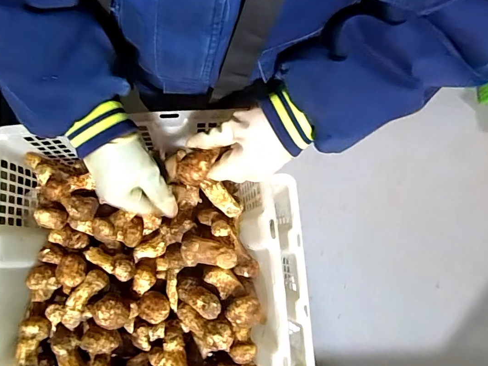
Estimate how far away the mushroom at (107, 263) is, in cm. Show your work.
Opposite edges: (88, 248), (133, 275)
True span ≈ 7.4 cm
Apparent span = sqrt((133 - 88)^2 + (275 - 248)^2) = 52 px
Focal length ≈ 340 px
Distance from the camera = focal length * true span / apparent span = 340 * 7.4 / 52 = 48.4 cm
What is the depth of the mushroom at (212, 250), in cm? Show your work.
Opposite edges: (180, 250), (237, 255)
True span ≈ 7.6 cm
Apparent span = sqrt((237 - 180)^2 + (255 - 250)^2) = 57 px
Distance from the camera = focal length * true span / apparent span = 340 * 7.6 / 57 = 45.3 cm
